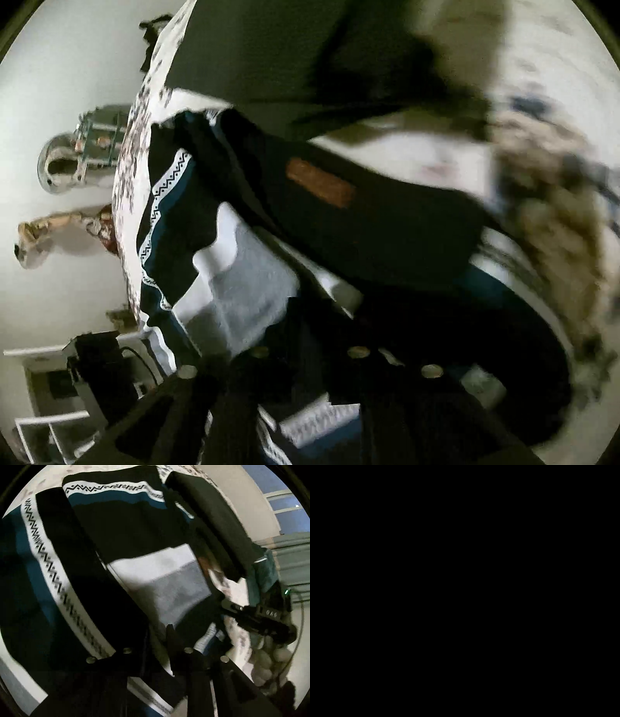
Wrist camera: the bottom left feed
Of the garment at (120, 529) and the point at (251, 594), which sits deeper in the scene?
the point at (251, 594)
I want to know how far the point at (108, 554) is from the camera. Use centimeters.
11.1 cm
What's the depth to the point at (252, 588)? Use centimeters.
45.0 cm
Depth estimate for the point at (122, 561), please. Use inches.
4.7 in
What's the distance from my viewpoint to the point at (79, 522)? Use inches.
3.6 in
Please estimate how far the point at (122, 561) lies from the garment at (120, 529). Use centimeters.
4.1 cm
